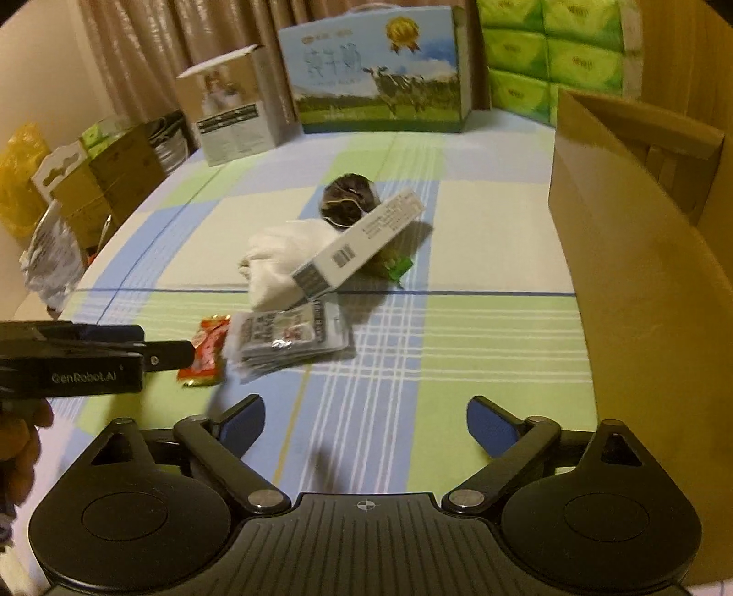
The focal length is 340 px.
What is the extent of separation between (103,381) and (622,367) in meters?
0.258

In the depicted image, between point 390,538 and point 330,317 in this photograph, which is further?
point 330,317

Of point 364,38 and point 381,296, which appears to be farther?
point 364,38

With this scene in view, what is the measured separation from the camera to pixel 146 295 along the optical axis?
0.322 meters

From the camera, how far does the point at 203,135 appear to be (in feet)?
1.542

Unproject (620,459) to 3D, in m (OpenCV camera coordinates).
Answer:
(0.067, 0.037, 0.066)

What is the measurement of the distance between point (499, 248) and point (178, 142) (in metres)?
1.480

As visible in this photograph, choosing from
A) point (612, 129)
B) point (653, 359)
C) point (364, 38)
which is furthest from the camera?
point (364, 38)

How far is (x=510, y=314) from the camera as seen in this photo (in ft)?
0.754

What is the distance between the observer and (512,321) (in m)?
0.226

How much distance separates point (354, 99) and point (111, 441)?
1.739 feet

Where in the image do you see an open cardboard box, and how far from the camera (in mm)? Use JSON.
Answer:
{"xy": [642, 284], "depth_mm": 120}

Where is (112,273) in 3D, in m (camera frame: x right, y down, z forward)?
(-0.341, -0.060, 0.371)

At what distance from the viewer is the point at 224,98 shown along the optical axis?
0.426 metres

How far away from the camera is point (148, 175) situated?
105.1 cm

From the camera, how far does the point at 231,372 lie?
0.237 m

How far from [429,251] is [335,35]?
0.375 m

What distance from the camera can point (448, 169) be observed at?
1.220 feet
